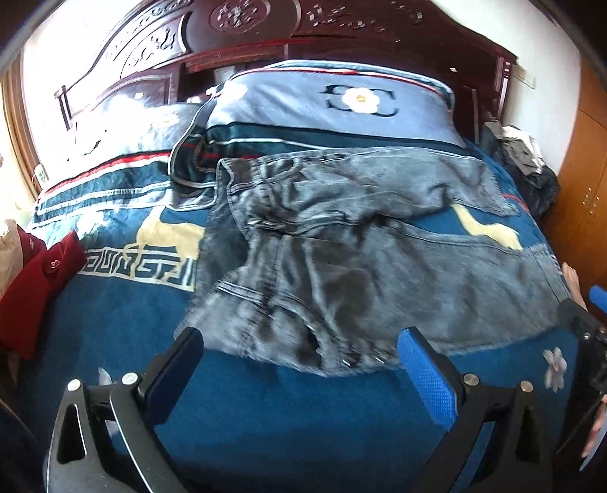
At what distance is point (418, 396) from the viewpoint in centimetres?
17.9

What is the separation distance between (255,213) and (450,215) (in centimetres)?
34.5

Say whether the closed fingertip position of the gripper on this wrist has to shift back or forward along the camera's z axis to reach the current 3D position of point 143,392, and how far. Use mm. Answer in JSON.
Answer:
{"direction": "back", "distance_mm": 75}

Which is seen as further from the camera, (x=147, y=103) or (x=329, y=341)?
(x=147, y=103)

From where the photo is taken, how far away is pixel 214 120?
42.9 cm

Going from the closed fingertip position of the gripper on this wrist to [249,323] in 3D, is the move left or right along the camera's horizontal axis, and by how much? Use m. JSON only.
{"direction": "left", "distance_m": 0.047}

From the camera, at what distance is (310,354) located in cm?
19.5

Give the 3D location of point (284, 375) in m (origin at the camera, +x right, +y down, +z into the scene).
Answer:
(-0.014, 0.108, 0.201)

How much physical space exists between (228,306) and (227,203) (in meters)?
0.203

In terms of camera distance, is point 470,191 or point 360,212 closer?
point 360,212

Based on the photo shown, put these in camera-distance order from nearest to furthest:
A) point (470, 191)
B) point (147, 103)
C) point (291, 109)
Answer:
point (470, 191)
point (291, 109)
point (147, 103)

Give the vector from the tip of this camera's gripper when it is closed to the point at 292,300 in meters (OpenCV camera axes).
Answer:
(-0.006, 0.004, 0.094)

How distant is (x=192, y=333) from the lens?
0.095 metres

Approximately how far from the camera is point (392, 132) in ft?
1.416

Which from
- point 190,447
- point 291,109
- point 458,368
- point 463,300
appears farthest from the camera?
point 291,109

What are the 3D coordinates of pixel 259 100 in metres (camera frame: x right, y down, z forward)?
(-0.090, -0.365, 0.434)

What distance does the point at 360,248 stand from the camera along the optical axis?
0.310 meters

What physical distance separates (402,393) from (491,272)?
0.235m

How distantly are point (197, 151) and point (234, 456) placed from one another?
0.483 metres

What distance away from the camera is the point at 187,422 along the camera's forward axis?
0.161 m

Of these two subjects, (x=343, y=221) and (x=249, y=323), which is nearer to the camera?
(x=249, y=323)

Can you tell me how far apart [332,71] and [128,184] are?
57.5 centimetres

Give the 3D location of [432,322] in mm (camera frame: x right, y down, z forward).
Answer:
(149, 69, 224)

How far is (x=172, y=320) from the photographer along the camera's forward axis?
0.773 feet

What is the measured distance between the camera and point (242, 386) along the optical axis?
0.193 metres

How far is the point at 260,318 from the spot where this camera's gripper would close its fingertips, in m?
0.095

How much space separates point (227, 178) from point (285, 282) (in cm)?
24.3
